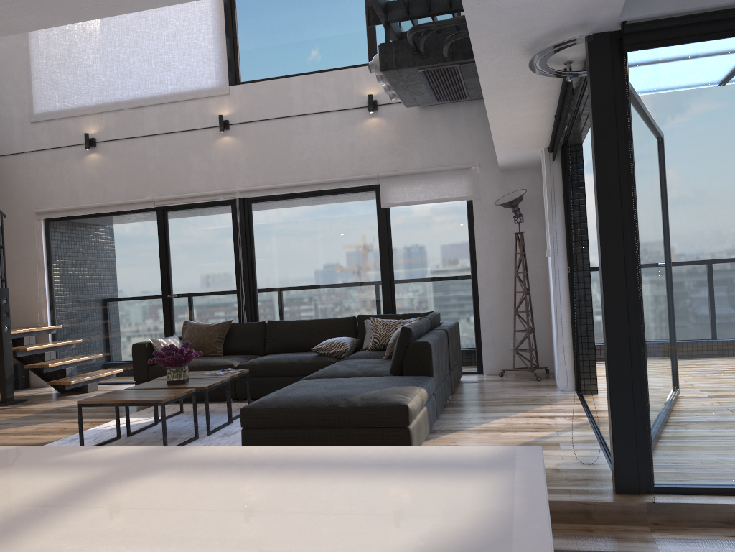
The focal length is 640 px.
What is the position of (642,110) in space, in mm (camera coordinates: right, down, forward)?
(1219, -776, 2819)

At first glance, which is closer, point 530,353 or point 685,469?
point 685,469

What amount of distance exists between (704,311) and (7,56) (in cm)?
826

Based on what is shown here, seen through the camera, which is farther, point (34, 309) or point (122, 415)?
point (34, 309)

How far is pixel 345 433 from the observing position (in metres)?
3.51

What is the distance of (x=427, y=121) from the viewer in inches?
259

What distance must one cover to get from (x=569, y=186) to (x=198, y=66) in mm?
4367

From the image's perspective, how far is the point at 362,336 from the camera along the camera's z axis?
6.26m

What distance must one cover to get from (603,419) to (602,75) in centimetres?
252

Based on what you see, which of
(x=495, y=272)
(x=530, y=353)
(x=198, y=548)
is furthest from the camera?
(x=495, y=272)

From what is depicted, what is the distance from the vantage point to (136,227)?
7.49m

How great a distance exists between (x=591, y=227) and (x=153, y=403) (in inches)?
1610

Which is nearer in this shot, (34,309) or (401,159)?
(401,159)

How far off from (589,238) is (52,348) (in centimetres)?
3891

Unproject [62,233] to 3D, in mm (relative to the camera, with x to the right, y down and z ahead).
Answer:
(-3704, -638, 7737)

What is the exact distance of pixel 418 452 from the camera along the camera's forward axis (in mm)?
1127

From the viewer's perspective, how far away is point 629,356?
2813mm

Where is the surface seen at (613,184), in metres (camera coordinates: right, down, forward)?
(1.09, -0.45, 2.82)

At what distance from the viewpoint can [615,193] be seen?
9.23 feet

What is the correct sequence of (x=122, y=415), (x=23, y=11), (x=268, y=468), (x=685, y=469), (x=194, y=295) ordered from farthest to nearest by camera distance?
(x=194, y=295) > (x=122, y=415) > (x=685, y=469) > (x=23, y=11) > (x=268, y=468)

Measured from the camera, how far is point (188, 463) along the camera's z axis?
1.15 meters

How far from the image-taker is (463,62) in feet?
14.2

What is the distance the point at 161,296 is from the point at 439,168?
3.54 metres
